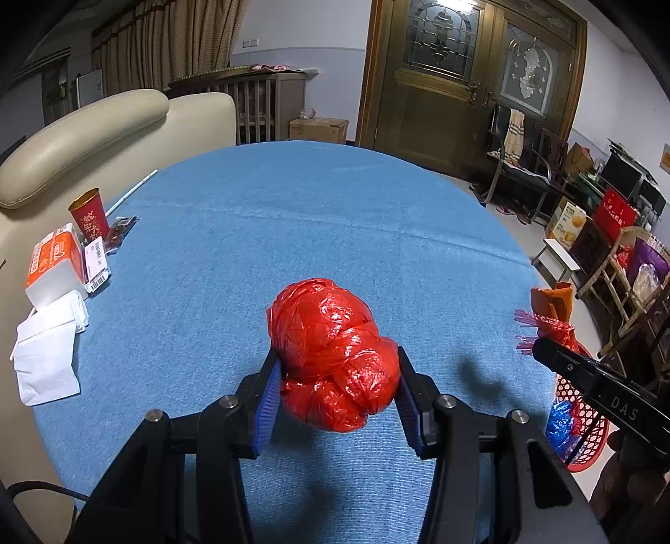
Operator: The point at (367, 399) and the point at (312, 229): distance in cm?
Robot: 28.7 cm.
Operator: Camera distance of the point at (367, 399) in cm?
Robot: 8.4 cm.
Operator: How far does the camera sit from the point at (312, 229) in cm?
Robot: 34.3 cm.
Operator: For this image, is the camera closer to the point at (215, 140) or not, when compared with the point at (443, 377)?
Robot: No.
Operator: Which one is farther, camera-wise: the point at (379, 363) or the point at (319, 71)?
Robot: The point at (319, 71).
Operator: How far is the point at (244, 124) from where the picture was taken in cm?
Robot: 173.0 cm.
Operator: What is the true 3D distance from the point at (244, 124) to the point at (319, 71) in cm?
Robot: 93.6 cm.
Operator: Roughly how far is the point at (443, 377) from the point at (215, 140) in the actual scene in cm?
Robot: 92.6 cm.
